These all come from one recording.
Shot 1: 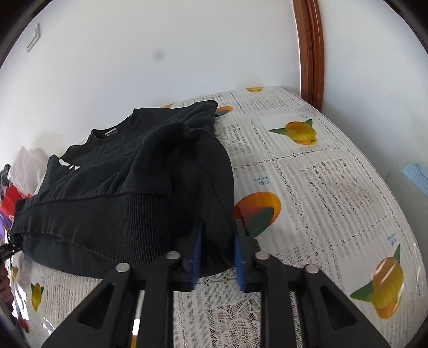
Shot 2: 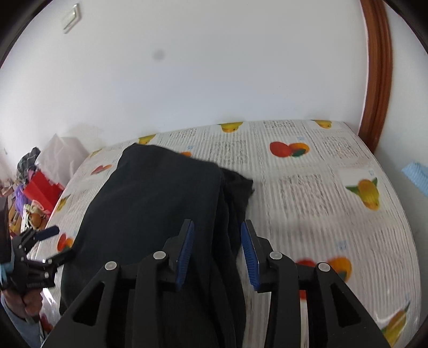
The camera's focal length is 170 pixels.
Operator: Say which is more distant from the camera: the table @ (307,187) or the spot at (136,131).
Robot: spot at (136,131)
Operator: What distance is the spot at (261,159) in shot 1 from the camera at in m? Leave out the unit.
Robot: 0.199
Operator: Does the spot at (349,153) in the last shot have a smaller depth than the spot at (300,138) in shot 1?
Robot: no
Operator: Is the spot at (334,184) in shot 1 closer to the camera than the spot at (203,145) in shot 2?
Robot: yes
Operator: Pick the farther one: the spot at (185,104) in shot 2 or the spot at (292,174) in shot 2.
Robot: spot at (185,104) in shot 2
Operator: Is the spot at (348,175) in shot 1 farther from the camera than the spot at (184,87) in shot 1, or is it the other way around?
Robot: spot at (184,87) in shot 1
